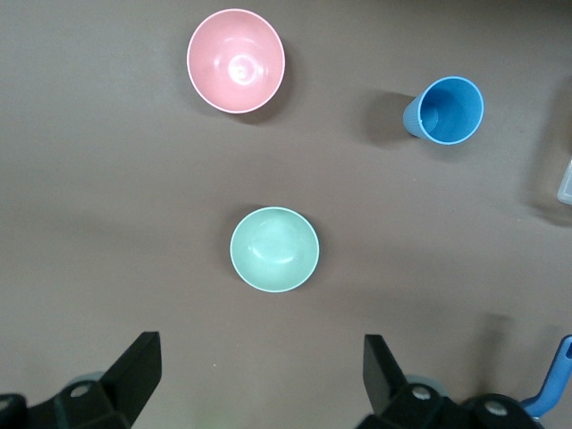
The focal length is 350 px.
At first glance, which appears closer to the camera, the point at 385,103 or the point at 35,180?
the point at 385,103

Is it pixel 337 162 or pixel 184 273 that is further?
pixel 184 273

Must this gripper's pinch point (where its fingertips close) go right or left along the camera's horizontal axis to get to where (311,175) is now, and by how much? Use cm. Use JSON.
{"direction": "right", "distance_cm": 4.7}

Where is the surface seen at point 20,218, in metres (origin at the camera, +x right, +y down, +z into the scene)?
(-0.448, 0.004, 0.572)

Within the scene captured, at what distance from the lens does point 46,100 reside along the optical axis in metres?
0.534

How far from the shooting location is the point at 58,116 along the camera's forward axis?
53.9 centimetres

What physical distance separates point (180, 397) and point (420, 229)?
0.525 meters

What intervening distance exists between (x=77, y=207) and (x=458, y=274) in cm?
64.3

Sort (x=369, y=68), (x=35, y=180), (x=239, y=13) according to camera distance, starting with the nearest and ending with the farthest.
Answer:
(x=239, y=13), (x=369, y=68), (x=35, y=180)

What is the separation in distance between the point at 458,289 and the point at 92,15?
717 millimetres

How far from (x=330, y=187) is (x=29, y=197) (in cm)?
49.5

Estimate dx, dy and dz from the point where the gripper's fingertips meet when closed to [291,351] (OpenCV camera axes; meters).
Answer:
(0.017, 0.181, 0.447)

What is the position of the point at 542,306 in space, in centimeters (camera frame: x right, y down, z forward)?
(43.1, 15.3, 58.1)

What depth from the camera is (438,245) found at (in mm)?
565

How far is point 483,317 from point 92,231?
0.679 meters

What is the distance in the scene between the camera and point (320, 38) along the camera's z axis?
0.508 m

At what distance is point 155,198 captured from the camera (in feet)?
1.842

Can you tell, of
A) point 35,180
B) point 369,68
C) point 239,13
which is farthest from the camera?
point 35,180

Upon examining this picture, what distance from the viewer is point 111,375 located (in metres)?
0.114

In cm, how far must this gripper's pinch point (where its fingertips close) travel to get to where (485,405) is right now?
9.5

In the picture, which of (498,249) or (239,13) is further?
(498,249)

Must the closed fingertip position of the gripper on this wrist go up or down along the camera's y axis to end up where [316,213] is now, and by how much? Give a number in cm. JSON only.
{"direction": "up", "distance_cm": 6.4}

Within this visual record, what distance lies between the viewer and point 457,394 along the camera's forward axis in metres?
0.618

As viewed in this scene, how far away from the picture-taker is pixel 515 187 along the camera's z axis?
544 mm

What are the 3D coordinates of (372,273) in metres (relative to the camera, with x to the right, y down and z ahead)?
(0.140, 0.095, 0.578)

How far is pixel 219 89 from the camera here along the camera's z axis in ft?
1.664

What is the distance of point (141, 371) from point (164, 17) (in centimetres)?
53.2
